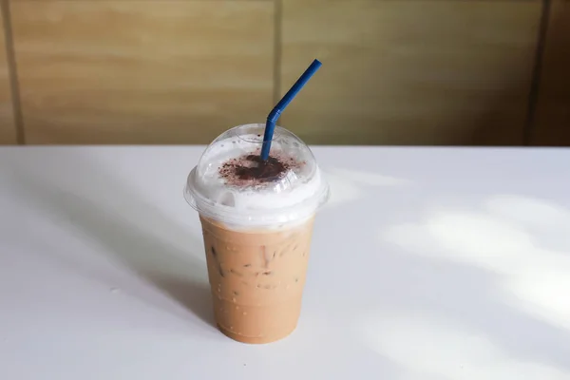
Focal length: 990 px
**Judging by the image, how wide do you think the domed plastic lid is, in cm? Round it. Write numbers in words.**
ten centimetres

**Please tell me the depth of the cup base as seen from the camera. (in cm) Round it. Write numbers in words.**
seventy-three centimetres

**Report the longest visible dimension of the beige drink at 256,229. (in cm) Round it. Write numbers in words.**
fifteen centimetres

